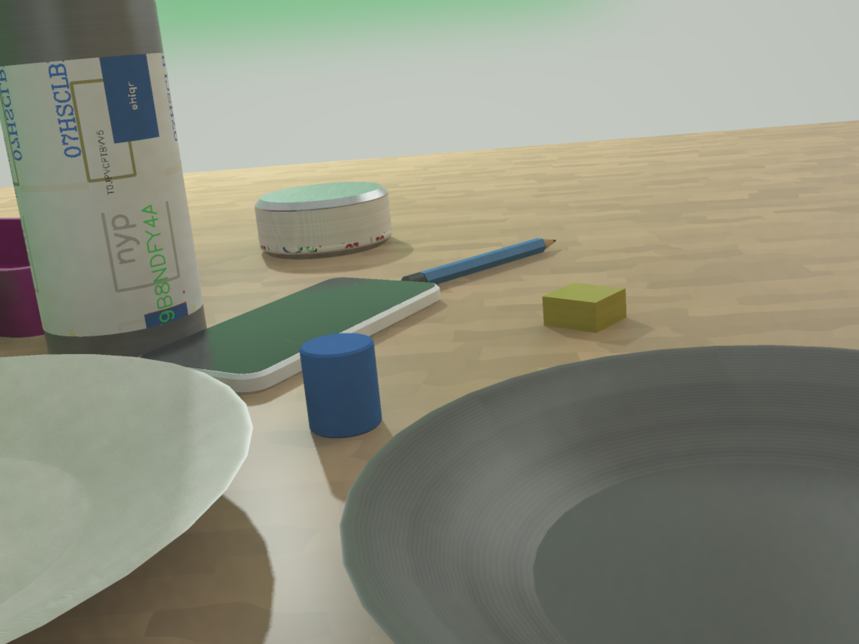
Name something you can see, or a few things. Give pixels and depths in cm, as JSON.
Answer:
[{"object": "phone", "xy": [290, 322], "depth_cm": 42.4}, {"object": "pencil", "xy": [480, 262], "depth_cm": 51.5}]

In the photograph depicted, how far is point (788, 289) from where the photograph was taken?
1.428 ft

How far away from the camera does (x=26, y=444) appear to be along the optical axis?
12.42 inches

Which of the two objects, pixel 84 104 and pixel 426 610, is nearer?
pixel 426 610

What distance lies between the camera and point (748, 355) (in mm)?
288

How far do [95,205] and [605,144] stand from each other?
0.730 meters

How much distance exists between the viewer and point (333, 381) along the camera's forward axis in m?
0.307

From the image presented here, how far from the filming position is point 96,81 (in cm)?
38.0

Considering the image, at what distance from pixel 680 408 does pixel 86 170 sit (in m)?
0.249

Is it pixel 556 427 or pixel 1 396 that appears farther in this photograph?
pixel 1 396

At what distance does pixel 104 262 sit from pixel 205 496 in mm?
198

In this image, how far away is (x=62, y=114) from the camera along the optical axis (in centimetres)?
37.9

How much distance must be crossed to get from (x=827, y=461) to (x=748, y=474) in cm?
2.1

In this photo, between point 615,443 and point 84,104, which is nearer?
point 615,443

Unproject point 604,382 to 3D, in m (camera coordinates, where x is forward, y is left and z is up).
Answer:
(0.284, -0.051, -0.018)

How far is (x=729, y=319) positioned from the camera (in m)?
0.400

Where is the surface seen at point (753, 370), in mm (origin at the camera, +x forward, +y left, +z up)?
(284, -95, -14)

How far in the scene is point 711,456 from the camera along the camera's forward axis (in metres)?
0.265
